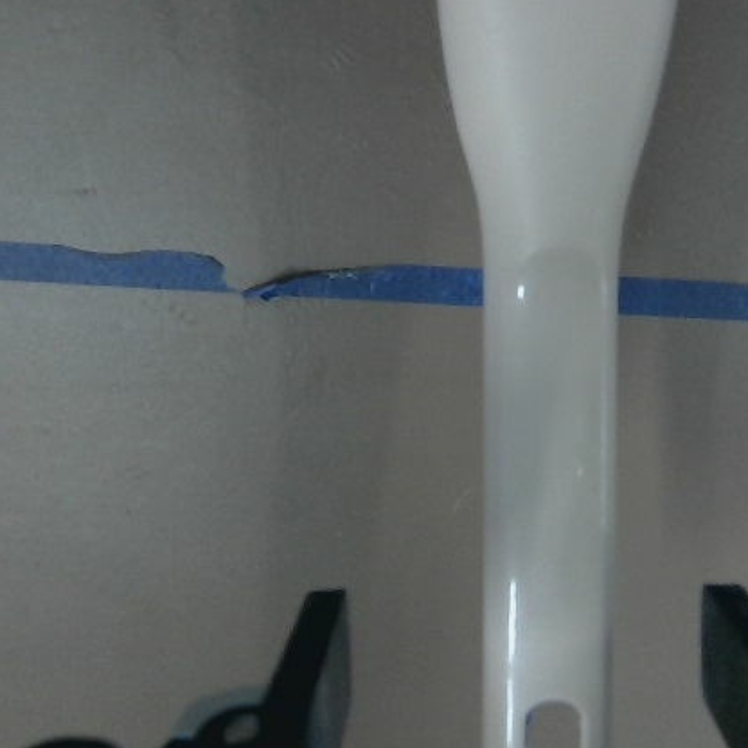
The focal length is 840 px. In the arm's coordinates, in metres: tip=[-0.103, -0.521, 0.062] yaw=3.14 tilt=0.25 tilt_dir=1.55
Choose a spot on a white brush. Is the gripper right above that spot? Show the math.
White brush: pixel (556, 250)
Spot straight below the gripper: (519, 590)
Error right in the image ~ 0.009 m
Error up in the image ~ 0.065 m
Image right, in the arm's axes = (cos(yaw), sin(yaw)) = (cos(3.14), sin(3.14)) = (-1.000, 0.002)
Image up, in the arm's axes = (-sin(yaw), cos(yaw)) = (-0.002, -1.000)
Move = error right * image right + error up * image up = 0.009 * (-1.000, 0.002) + 0.065 * (-0.002, -1.000) = (-0.009, -0.065) m
Target = tip + move = (-0.103, -0.521) + (-0.009, -0.065) = (-0.112, -0.586) m
Length of the move = sqrt((-0.009)**2 + (-0.065)**2) = 0.066 m
Lined up (within 0.02 m)? 0.066 >= 0.02, so no
